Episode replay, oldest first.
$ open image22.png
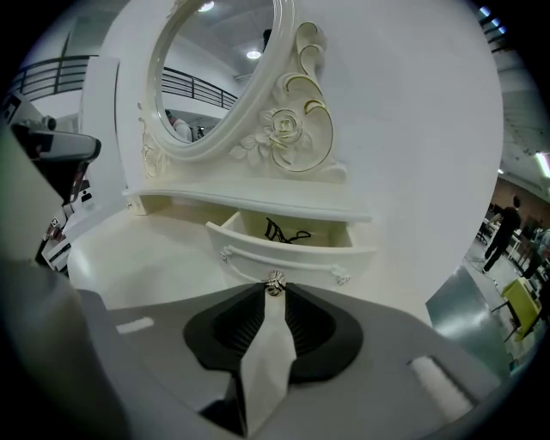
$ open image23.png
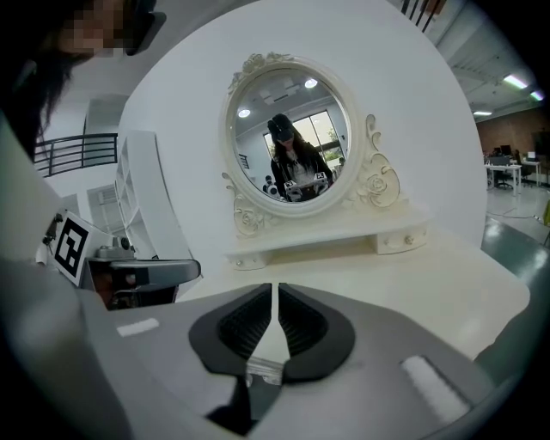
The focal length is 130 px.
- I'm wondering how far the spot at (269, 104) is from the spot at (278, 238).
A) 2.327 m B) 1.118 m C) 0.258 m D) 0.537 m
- D
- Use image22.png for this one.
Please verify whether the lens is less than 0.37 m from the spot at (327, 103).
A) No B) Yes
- B
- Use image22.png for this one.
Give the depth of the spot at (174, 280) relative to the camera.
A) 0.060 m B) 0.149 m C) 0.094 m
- B
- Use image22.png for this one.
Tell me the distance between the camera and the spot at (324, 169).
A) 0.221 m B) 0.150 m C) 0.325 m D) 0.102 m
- A
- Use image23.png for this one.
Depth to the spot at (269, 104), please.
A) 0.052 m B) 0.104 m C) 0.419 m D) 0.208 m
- C
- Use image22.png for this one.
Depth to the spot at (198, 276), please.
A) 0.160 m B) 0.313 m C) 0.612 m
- A
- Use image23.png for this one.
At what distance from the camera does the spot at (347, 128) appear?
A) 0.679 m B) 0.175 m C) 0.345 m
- C
